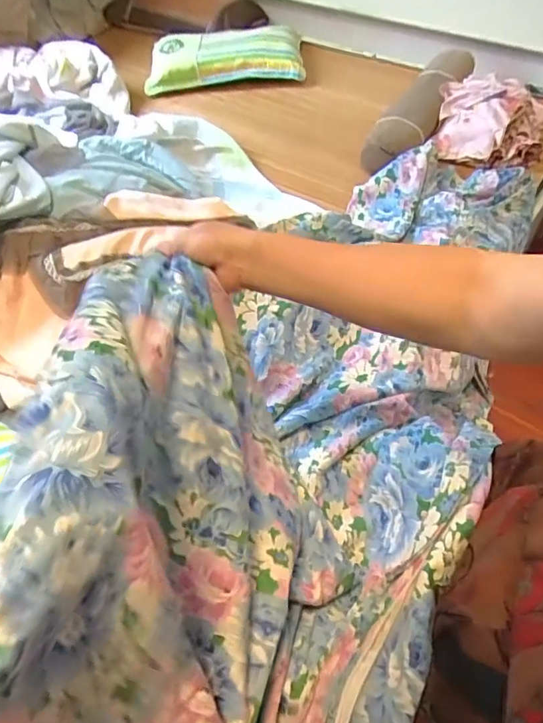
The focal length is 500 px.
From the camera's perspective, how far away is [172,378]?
0.44 meters

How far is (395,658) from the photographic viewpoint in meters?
0.50

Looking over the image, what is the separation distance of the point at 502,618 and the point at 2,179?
2.883ft

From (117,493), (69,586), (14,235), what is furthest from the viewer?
(14,235)

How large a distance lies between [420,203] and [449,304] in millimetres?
747

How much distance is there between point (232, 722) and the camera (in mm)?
420

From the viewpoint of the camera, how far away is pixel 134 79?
69.46 inches

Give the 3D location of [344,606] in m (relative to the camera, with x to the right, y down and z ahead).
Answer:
(0.089, 0.300, 0.606)

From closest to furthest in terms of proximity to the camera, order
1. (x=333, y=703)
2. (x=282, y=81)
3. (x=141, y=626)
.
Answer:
(x=141, y=626)
(x=333, y=703)
(x=282, y=81)

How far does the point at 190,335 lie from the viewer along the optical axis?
1.506ft

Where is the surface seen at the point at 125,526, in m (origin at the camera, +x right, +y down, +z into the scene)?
(-0.081, 0.091, 0.272)

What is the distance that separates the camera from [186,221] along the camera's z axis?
91.3 cm

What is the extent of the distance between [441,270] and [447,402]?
0.69 meters

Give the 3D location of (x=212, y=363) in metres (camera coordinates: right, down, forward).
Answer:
(-0.057, 0.002, 0.476)

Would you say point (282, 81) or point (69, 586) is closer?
point (69, 586)

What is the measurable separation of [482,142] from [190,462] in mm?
1109

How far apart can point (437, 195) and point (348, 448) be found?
0.64 metres

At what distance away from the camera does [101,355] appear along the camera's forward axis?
329 millimetres

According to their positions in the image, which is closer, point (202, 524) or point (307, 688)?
point (202, 524)

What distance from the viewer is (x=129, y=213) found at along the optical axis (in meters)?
0.87

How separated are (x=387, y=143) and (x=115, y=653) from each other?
1308 millimetres

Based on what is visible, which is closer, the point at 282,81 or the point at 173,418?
the point at 173,418

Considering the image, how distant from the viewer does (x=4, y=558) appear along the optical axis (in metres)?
0.23
